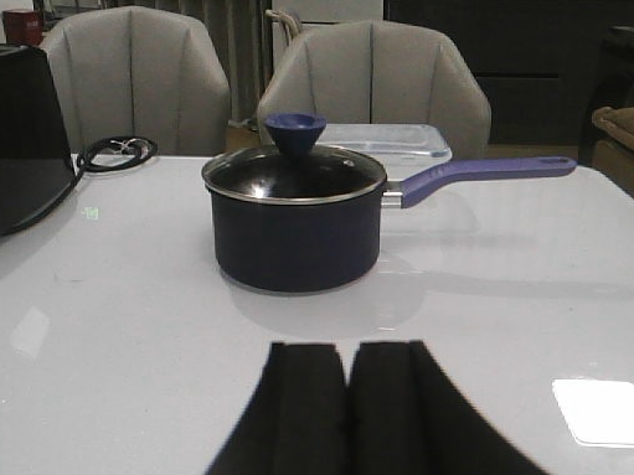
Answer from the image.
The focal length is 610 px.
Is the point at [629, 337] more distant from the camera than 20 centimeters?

yes

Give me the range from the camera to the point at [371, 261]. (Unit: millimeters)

roughly 577 millimeters

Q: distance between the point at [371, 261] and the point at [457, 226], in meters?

roughly 0.159 meters

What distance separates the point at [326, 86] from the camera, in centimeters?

roughly 130.6 centimeters

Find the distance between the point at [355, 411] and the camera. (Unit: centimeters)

roughly 9.4 centimeters

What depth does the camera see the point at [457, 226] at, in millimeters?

roughly 688 millimeters

